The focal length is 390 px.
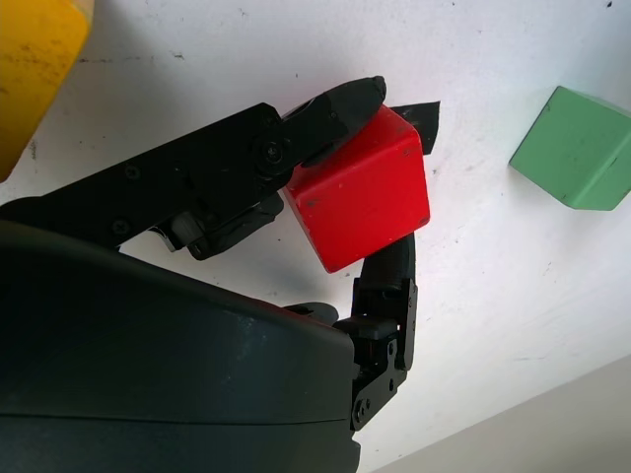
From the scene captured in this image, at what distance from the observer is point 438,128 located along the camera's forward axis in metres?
0.196

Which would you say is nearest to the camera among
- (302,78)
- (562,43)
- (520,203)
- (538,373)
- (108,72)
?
(108,72)

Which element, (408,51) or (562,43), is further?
(562,43)

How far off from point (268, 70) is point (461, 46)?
89 millimetres

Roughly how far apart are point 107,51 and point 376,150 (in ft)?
0.297

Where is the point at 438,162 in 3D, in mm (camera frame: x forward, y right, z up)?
(212, 63, 41)

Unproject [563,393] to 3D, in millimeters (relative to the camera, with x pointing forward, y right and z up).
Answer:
(887, 554, -361)

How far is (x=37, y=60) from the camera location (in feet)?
0.249

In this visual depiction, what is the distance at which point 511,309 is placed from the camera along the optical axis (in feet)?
1.298

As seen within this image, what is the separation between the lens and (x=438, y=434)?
61.1 cm

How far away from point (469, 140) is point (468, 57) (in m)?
0.047

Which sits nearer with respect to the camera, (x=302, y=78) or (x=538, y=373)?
(x=302, y=78)

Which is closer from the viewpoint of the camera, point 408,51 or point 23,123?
point 23,123

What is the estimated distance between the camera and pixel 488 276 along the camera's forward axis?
12.81 inches

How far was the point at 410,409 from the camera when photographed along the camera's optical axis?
0.479m

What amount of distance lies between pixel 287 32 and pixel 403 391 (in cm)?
38.9

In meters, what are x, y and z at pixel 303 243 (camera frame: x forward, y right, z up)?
(0.212, -0.011, -0.003)

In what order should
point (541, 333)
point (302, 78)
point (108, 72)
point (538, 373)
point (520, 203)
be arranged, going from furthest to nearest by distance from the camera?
point (538, 373)
point (541, 333)
point (520, 203)
point (302, 78)
point (108, 72)

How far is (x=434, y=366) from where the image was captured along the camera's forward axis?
0.413m

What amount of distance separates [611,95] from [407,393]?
1.122 feet

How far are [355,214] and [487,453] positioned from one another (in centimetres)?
95.3

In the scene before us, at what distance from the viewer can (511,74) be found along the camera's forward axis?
0.192m

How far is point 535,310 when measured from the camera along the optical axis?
0.428 m
